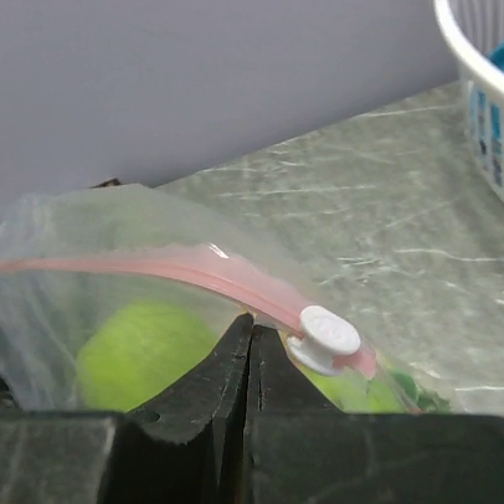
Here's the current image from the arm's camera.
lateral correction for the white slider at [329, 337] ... right
